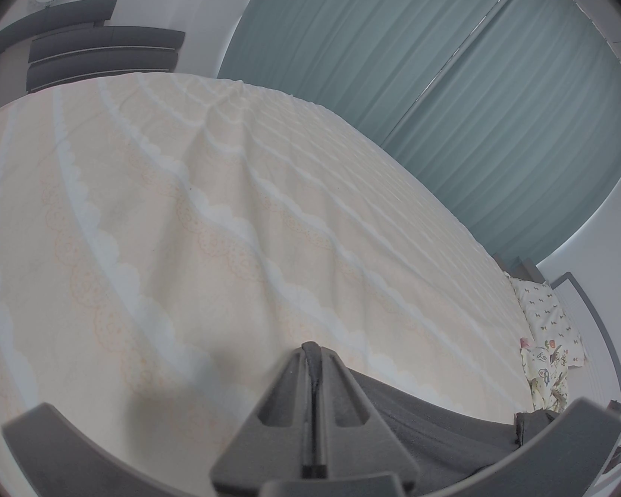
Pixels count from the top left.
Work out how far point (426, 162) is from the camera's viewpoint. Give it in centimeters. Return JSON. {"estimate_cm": 116.0}
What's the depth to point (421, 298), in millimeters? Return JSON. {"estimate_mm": 199}
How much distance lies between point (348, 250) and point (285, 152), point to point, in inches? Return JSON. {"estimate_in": 6.6}
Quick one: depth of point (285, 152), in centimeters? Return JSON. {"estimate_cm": 25.1}
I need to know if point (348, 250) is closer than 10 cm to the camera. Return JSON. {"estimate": false}
